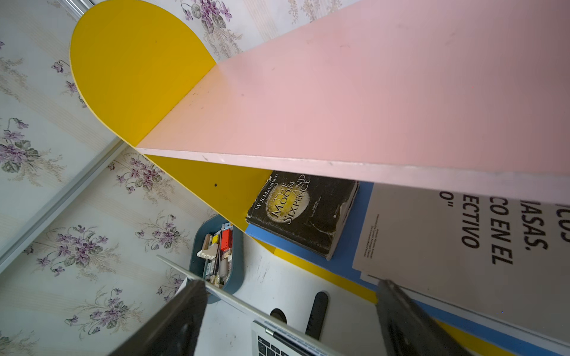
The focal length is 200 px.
> To point my fingers straight at the pink board at <370, 92>, up or down in my image?
up
> Forward gap along the approach axis between gripper tips and the pink board at <370, 92>? Use centimeters. Round it. Leave out the unit.
6
> What's the horizontal offset of the pink board at <370, 92> from the tool tip in this view? Use centimeters. Round it. Leave out the unit. Positive means right.
5
